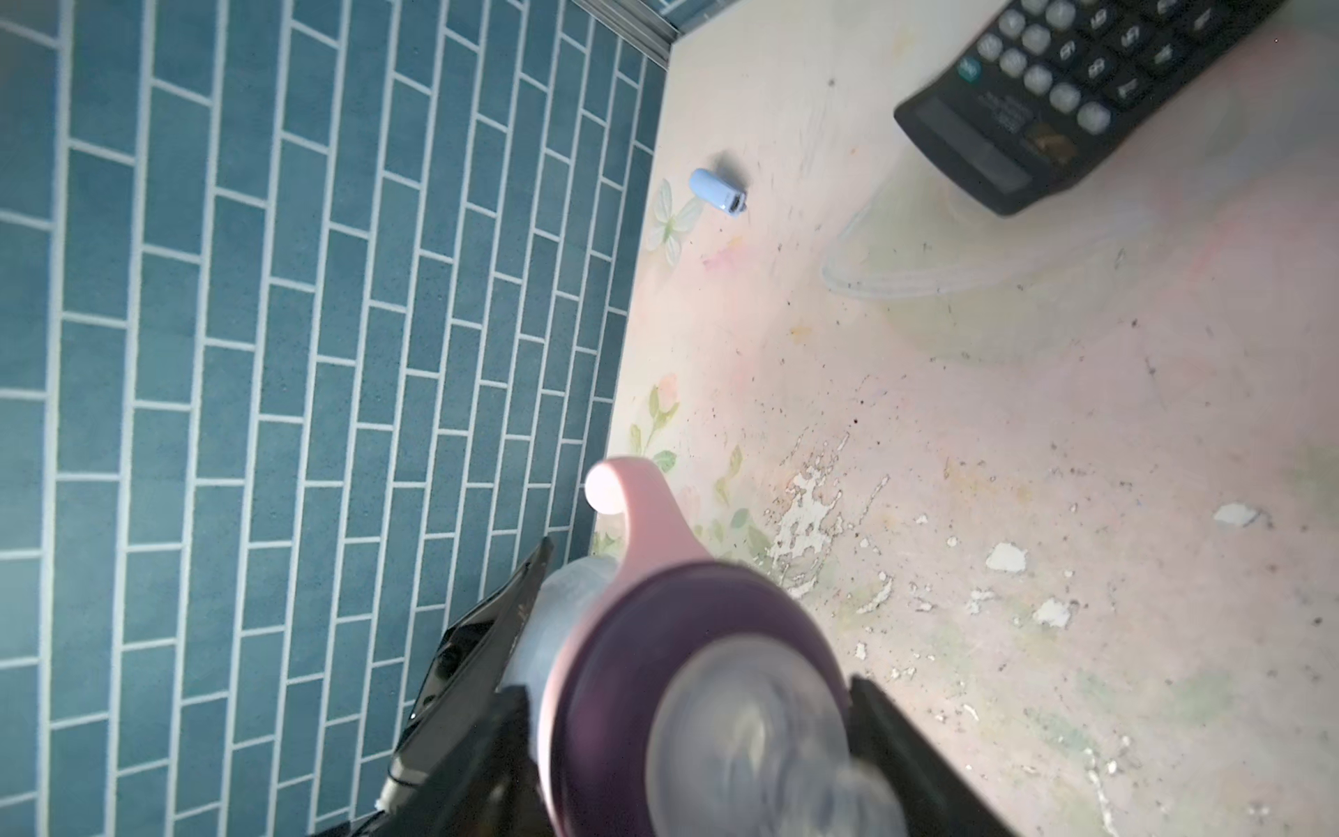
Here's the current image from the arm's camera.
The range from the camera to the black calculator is 278 millimeters.
